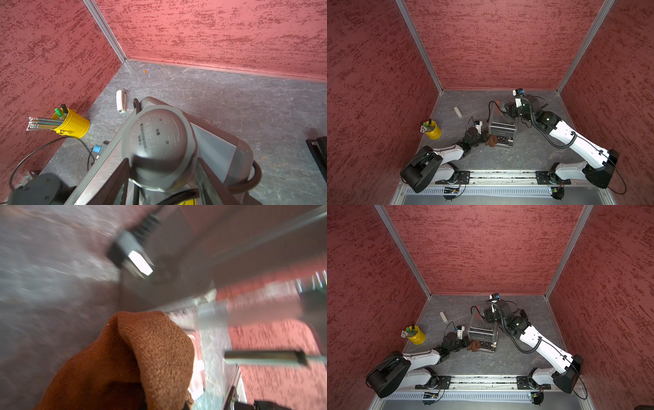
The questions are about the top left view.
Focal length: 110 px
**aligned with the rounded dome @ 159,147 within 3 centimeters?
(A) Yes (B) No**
(A)

